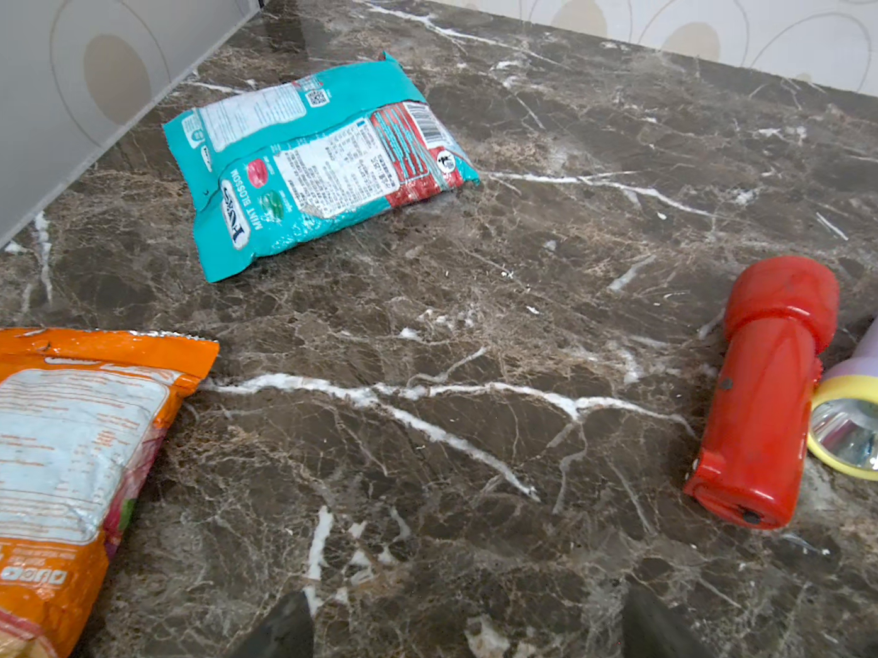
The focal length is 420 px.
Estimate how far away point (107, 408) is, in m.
0.16
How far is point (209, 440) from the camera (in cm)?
18.7
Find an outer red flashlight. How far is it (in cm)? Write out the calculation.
Pixel: (780, 321)
Edges: (733, 522), (795, 257)
Apparent span = sqrt((795 - 733)^2 + (522 - 257)^2) = 272 px
True span ≈ 12.3 cm
Distance from the camera = focal length * true span / apparent span = 420 * 12.3 / 272 = 19.0 cm
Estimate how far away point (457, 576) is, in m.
0.17
